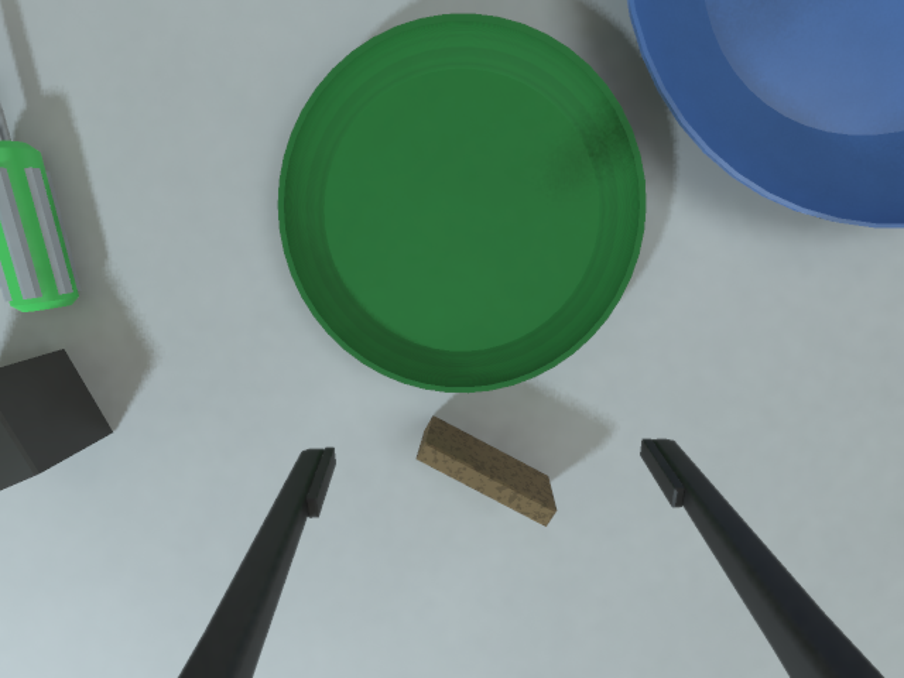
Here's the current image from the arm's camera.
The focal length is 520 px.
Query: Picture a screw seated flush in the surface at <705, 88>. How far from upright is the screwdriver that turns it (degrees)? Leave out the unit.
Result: 25
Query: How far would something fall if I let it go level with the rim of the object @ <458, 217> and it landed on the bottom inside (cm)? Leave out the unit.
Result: 1.1
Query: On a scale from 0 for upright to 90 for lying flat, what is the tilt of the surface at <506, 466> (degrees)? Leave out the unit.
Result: 0
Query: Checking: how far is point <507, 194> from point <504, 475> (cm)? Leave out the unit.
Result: 10.7
